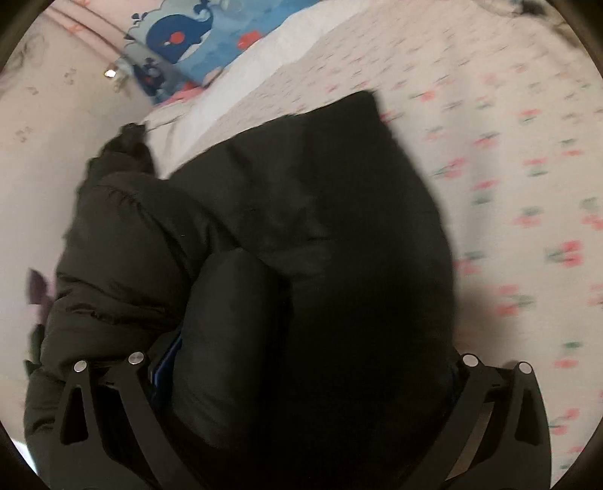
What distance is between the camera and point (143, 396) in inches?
1.81

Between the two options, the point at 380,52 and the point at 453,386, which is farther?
the point at 380,52

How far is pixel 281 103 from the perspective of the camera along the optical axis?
26.8cm

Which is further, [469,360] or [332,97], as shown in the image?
[332,97]

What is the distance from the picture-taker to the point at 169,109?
2.267 ft

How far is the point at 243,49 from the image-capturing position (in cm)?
60.9

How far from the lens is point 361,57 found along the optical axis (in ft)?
0.660

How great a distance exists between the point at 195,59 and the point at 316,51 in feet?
2.099

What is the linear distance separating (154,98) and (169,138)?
1.208ft

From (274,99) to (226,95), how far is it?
32.0 centimetres

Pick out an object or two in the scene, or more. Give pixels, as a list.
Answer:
- blue whale-print blanket (181, 41)
- cherry-print sheet (508, 170)

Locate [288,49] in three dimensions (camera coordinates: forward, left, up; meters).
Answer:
(0.399, 0.028, 0.456)

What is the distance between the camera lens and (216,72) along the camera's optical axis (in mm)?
668

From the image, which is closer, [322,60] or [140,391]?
[140,391]

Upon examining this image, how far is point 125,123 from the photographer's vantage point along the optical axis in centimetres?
86.9

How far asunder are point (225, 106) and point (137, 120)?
33.68 inches

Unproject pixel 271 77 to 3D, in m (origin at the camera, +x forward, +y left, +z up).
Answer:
(0.395, 0.062, 0.357)

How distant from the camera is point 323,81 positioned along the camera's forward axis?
0.223 metres
